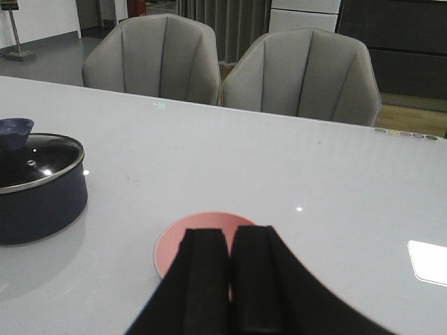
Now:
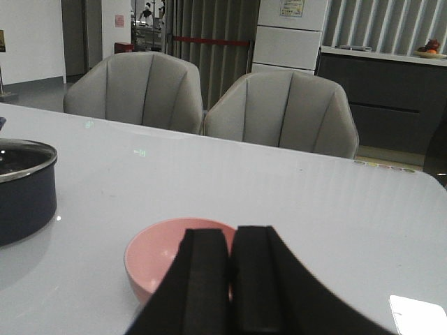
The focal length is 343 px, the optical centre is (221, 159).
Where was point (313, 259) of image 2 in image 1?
[328, 243]
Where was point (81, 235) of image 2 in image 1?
[112, 224]
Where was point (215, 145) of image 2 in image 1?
[233, 117]
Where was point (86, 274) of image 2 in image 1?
[120, 264]
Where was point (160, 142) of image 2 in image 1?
[179, 117]
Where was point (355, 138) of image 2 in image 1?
[377, 102]
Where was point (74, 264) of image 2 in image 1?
[108, 254]
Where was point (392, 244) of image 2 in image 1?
[407, 224]
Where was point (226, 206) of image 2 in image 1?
[245, 188]
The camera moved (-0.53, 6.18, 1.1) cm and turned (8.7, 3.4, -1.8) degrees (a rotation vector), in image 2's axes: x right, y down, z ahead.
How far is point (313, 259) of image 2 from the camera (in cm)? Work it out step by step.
Same point in image 1: (328, 243)
Lens distortion: small
With the camera's turn undone = (328, 243) rotated by (-8.7, -3.4, 1.8) degrees = (307, 302)
Disparity in y = 302 - 259 = 43 px
Pixels from centre = 302 - 159 = 143 px
Depth = (focal length × move down - pixels from centre × move ahead) / disparity = (343 × 6.18 - 143 × 1.1) / 43 = (2119.74 - 157.3) / 43 = 1962.44 / 43 = 45.6 cm
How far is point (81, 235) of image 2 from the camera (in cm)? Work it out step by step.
Same point in image 1: (112, 224)
Lens distortion: small
With the camera's turn undone = (112, 224) rotated by (-8.7, -3.4, 1.8) degrees = (81, 278)
Disparity in y = 278 - 235 = 43 px
Pixels from centre = 278 - 159 = 119 px
Depth = (focal length × move down - pixels from centre × move ahead) / disparity = (343 × 6.18 - 119 × 1.1) / 43 = (2119.74 - 130.9) / 43 = 1988.84 / 43 = 46.3 cm
